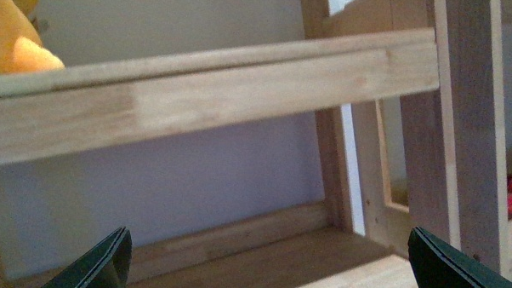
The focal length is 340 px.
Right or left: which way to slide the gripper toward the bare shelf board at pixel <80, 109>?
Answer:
Left
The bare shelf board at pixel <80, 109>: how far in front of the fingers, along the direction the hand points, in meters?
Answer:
0.179 m
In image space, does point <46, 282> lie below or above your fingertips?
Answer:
Below
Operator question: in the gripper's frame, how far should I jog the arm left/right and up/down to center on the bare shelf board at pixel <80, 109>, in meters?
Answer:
0.136 m left, 0.028 m down
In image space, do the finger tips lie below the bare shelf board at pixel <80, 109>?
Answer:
Yes
